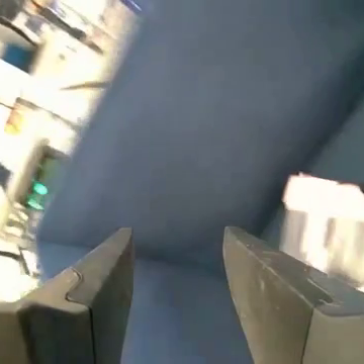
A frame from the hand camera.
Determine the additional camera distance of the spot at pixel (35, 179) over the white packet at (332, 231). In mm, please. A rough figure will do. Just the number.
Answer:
2250
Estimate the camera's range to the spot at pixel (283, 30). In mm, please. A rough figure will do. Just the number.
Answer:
338
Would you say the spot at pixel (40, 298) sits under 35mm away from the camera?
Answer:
no
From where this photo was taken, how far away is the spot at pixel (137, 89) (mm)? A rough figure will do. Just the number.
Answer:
276
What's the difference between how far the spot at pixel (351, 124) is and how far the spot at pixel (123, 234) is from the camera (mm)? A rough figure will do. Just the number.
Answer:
272
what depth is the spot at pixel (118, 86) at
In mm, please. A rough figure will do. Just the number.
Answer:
265
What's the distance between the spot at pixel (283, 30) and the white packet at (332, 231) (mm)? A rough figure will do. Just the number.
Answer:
201
